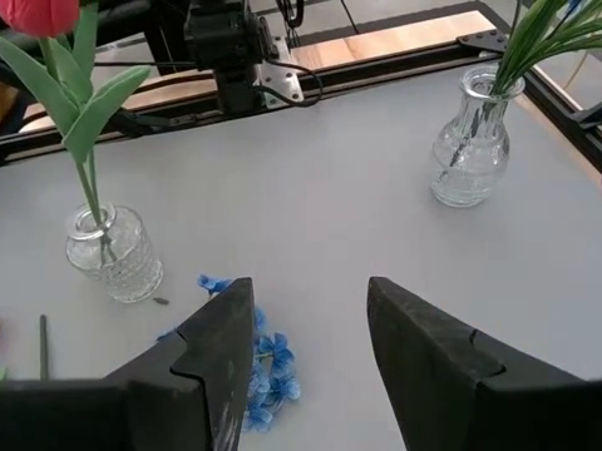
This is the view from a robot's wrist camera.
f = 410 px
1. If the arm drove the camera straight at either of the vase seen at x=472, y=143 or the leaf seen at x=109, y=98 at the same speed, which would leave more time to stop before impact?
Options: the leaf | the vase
the vase
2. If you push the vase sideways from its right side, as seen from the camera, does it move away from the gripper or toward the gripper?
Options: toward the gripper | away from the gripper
toward the gripper
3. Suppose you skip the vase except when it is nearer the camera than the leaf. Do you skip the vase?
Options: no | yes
yes
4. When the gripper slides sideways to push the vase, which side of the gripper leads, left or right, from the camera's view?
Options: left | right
right
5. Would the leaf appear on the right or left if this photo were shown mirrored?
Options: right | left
right
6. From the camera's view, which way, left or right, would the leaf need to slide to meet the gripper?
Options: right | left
right
